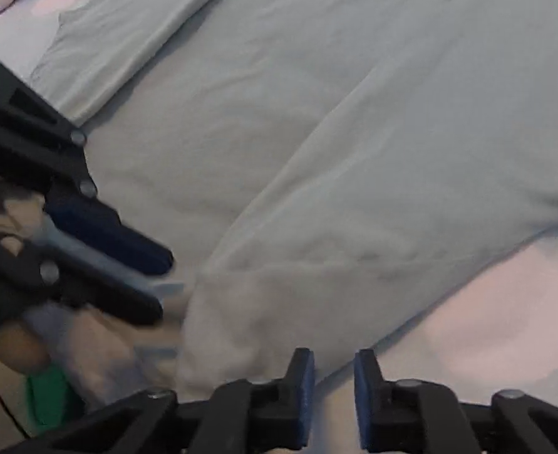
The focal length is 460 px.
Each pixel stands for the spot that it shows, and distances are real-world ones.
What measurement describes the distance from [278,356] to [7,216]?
19.6 centimetres

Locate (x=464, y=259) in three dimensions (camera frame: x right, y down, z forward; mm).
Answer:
(84, 14, 201)

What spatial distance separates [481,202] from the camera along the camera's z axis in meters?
0.21

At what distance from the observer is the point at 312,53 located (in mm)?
288

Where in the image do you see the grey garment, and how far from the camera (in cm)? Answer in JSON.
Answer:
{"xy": [376, 78], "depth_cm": 26.5}

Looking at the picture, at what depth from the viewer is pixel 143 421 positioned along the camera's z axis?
7.4 centimetres

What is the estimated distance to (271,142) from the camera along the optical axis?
0.25m

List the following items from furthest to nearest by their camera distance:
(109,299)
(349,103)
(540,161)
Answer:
(349,103)
(540,161)
(109,299)

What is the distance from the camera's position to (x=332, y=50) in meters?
0.29

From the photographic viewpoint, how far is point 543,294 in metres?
0.19

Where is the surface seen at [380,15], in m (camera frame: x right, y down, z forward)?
(0.068, -0.149, 0.301)

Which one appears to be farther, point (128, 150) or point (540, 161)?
point (128, 150)

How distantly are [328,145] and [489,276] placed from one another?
4.17 inches

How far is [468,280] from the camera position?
196 mm

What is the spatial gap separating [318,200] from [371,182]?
0.095 ft

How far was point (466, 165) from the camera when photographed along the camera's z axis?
0.741ft

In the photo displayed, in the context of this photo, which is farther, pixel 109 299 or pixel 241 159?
pixel 241 159
